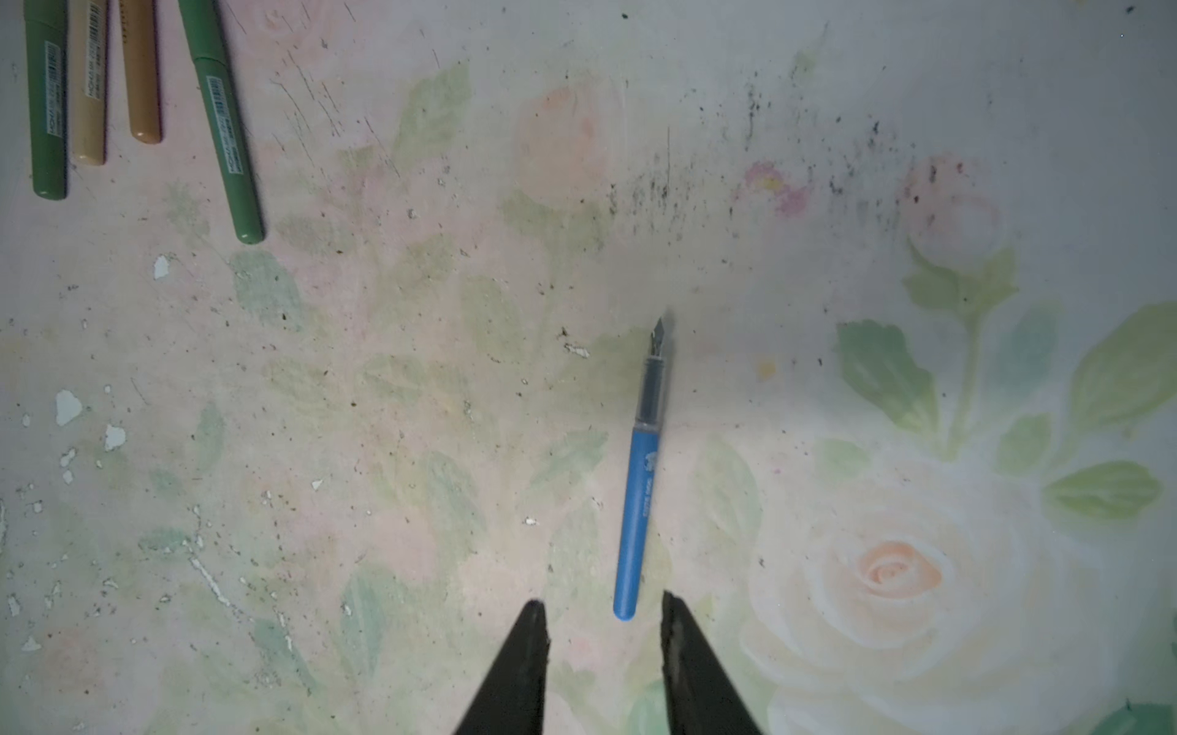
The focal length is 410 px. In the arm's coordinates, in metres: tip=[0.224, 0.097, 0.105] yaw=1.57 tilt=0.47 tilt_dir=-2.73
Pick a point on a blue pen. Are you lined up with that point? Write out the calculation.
Blue pen: pixel (640, 484)
Going straight down, the gripper lands at: (633, 499)
Offset right in the image ≈ 0.003 m
Offset up in the image ≈ 0.006 m
Image right, in the arm's axes = (cos(yaw), sin(yaw)) = (cos(1.57), sin(1.57)) = (0.001, 1.000)
Image up, in the arm's axes = (-sin(yaw), cos(yaw)) = (-1.000, 0.001)
Move = offset right * image right + offset up * image up = 0.003 * (0.001, 1.000) + 0.006 * (-1.000, 0.001) = (-0.006, 0.003) m
Target = tip + move = (0.224, 0.097) + (-0.006, 0.003) = (0.218, 0.100) m
Length of the move = sqrt((-0.006)^2 + 0.003^2) = 0.007 m
Lined up (within 0.02 m)? 0.007 < 0.02, so yes
